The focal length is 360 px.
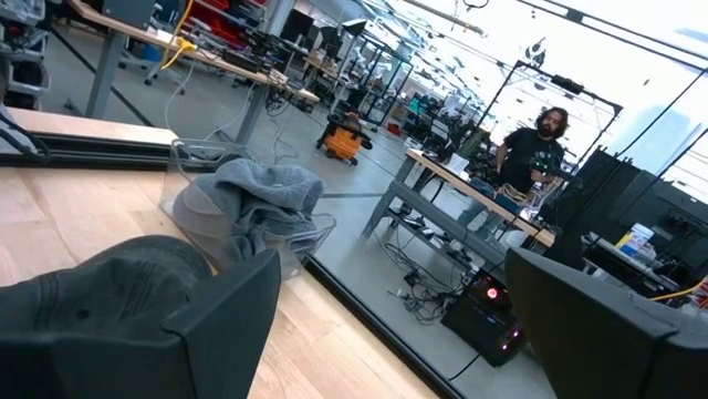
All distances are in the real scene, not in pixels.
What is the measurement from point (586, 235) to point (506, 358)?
41.40 inches

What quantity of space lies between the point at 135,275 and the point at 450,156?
2755 mm

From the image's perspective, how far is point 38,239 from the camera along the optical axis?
1.282 ft

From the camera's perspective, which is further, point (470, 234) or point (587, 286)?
point (470, 234)

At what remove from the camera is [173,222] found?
0.537 metres

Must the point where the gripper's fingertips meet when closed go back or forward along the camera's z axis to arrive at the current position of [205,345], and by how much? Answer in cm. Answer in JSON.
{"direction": "back", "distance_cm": 4.5}

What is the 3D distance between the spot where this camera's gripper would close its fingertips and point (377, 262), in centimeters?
274.1

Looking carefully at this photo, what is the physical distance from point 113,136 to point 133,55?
3606mm

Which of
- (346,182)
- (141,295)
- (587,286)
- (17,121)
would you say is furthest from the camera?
(346,182)

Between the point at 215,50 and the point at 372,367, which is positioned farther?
the point at 215,50

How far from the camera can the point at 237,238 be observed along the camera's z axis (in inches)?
18.71

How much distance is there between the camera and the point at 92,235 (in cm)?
43.7

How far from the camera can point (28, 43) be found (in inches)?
64.09

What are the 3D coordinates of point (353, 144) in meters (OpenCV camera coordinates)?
(-0.025, -0.717, 4.512)

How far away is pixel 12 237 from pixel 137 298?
0.168 meters

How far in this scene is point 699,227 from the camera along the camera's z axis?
2041mm

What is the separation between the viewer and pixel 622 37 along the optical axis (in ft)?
9.010

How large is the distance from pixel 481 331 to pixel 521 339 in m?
0.247

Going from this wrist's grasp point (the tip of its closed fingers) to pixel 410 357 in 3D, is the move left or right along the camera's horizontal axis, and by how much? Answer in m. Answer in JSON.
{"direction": "right", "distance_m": 0.073}

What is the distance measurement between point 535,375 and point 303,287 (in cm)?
263.4

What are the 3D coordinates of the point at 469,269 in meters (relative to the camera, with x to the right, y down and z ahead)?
(0.901, 0.543, 2.775)

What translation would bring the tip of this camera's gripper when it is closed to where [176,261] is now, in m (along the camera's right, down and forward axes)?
(-0.221, 0.052, 0.303)

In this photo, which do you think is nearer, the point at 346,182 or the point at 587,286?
the point at 587,286

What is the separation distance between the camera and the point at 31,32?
161.8 centimetres

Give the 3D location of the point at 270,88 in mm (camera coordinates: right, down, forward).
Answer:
(-715, -946, 2955)

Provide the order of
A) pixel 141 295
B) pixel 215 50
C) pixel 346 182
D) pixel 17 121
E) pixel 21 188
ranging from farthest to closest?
pixel 346 182
pixel 215 50
pixel 17 121
pixel 21 188
pixel 141 295

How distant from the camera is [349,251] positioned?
2.727 m
